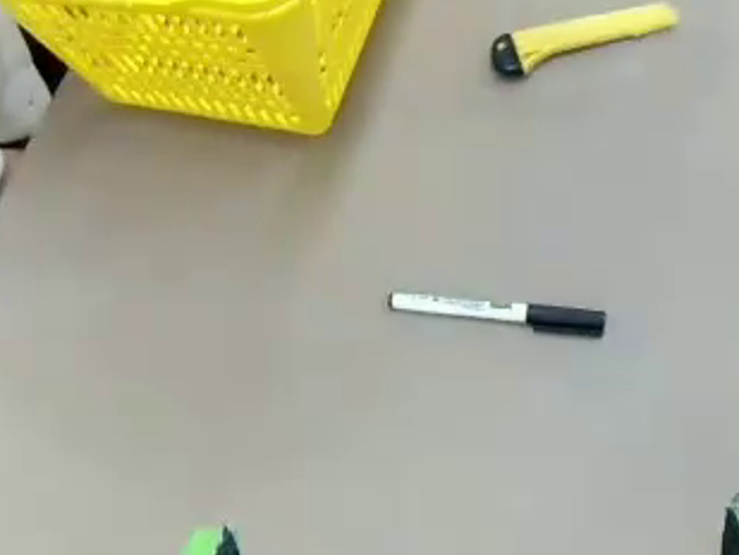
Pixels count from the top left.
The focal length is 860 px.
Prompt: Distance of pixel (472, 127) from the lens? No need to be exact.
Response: 60 centimeters

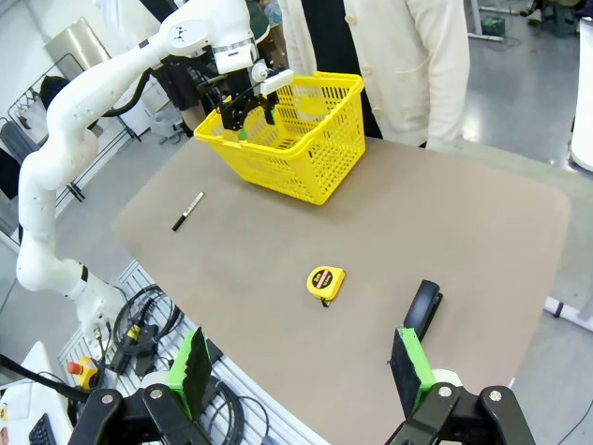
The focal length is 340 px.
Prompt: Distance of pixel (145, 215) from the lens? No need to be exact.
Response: 112 centimeters

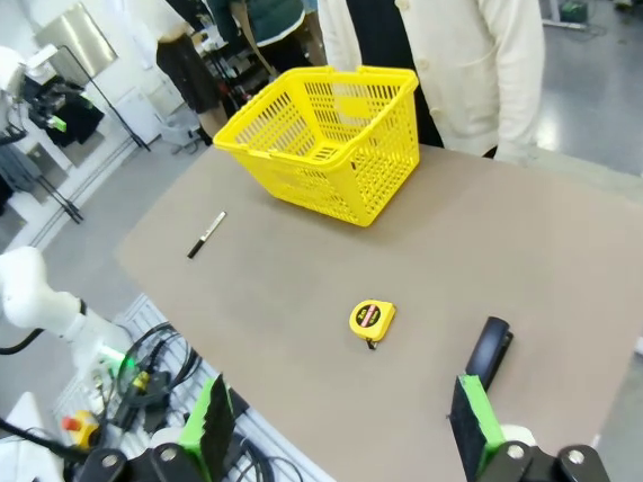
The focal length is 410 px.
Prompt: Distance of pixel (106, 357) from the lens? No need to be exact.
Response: 82 centimeters

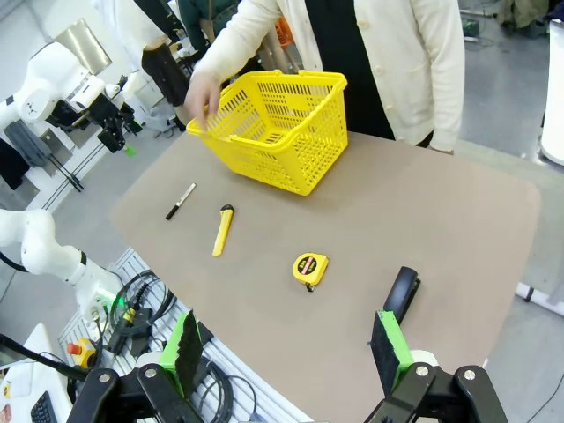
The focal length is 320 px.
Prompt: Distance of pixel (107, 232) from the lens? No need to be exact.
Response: 262 centimeters

